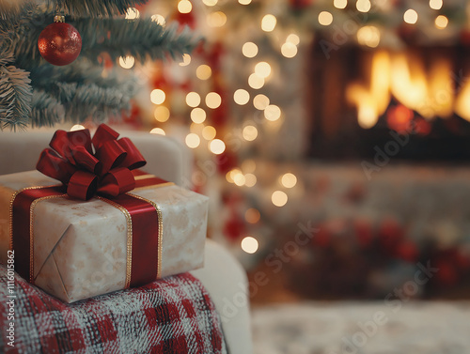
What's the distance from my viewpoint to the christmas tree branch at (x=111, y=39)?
approx. 1047 millimeters
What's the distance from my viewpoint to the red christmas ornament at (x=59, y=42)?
approx. 930 millimeters
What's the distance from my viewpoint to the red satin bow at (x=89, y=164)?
approx. 962 millimeters
